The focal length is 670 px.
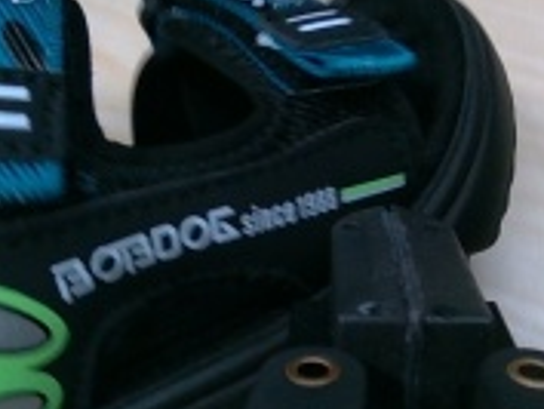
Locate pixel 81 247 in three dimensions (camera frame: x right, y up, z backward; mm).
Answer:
(-29, -7, -103)

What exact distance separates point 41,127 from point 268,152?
3.4 centimetres

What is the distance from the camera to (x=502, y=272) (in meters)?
0.155

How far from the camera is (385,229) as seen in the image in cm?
9.5

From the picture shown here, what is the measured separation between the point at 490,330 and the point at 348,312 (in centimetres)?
1.6

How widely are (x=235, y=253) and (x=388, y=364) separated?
0.089 ft

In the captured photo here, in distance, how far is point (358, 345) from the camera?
7.5cm

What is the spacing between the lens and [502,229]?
16.1 centimetres

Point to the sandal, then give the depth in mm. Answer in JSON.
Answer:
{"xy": [130, 259], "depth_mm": 106}

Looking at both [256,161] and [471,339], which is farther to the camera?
[256,161]

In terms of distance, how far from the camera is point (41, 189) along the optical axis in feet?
0.326

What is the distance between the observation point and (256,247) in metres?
0.093

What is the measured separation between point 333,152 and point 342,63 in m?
0.017

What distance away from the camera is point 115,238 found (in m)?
0.105

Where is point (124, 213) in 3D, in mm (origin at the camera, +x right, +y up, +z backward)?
(-23, -1, -106)

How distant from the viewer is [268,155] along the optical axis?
0.097 metres
